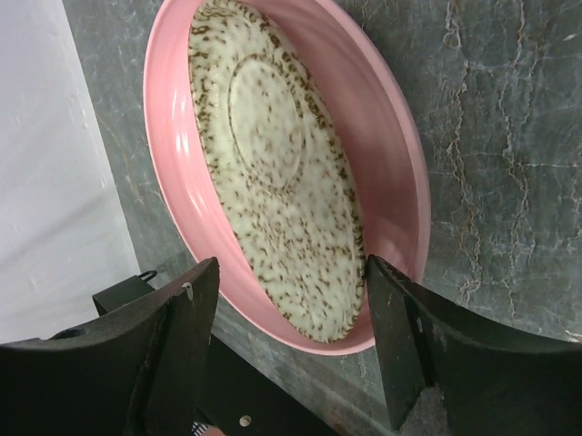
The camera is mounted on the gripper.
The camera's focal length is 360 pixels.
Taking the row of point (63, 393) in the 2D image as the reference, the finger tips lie above it.
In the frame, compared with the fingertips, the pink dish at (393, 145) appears higher.
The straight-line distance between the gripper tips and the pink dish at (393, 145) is 65 mm.
